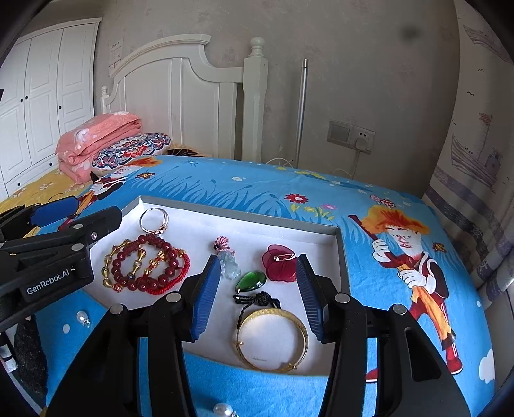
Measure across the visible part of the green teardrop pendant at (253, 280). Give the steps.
Physical size ≈ 3.2 cm
Endpoints: (235, 286), (266, 276)
Apparent size = √((266 - 235)² + (286 - 276)²) = 33 px
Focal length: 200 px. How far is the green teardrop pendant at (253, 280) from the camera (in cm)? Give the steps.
Depth = focal length × physical size / apparent size = 200 × 3.2 / 33 = 19.4 cm
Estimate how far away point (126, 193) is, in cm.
32.8
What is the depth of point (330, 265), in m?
0.21
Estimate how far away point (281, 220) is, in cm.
23.6
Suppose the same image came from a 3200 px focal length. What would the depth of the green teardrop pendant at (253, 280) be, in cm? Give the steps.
Depth = focal length × physical size / apparent size = 3200 × 3.2 / 33 = 310.3 cm
